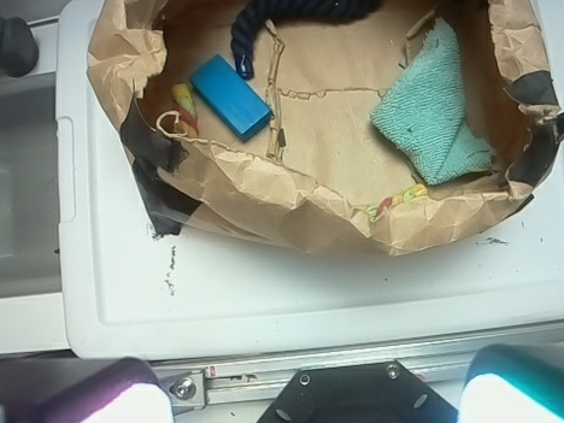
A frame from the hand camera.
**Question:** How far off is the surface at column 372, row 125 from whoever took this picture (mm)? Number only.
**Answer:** 303

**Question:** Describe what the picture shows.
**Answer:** An open brown paper bag on a white plastic surface holds a blue block, a teal cloth, a dark rope and some twisted colorful cord, with parts of a gripper along the bottom edge.

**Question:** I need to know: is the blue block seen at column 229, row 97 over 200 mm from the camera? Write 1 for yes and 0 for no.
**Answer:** 1

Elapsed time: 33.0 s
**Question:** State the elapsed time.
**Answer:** 33.0 seconds

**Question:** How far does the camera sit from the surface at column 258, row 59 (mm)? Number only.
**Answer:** 320

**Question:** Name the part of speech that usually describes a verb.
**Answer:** An adverb usually describes a verb.

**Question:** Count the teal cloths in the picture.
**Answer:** There is one teal cloth.

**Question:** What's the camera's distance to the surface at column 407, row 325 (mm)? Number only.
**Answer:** 285

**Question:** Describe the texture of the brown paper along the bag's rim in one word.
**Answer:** Crinkled

